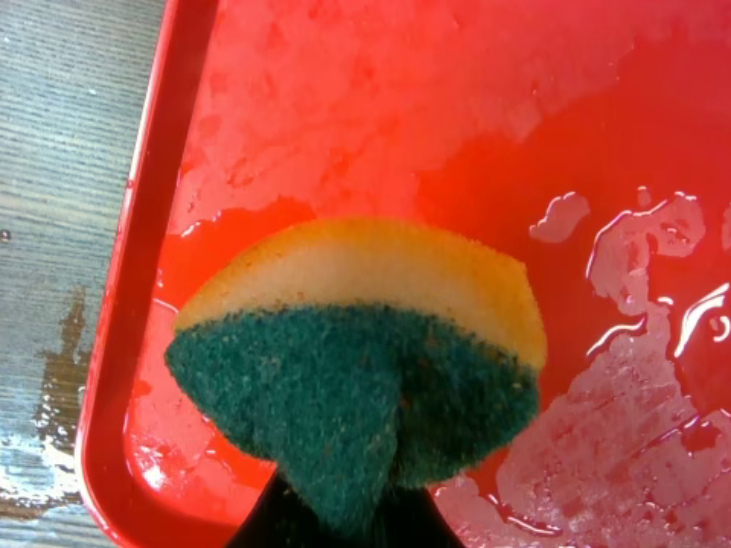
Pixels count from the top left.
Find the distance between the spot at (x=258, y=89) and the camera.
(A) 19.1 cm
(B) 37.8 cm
A
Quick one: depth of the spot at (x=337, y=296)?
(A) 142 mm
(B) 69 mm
B
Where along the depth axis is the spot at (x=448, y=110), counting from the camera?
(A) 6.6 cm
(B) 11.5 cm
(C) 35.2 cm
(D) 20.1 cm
D
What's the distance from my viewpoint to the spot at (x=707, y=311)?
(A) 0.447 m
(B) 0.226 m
B
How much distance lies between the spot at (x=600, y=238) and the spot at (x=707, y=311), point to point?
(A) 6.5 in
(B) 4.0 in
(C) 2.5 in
C
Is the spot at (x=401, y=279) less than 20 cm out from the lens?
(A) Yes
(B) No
A
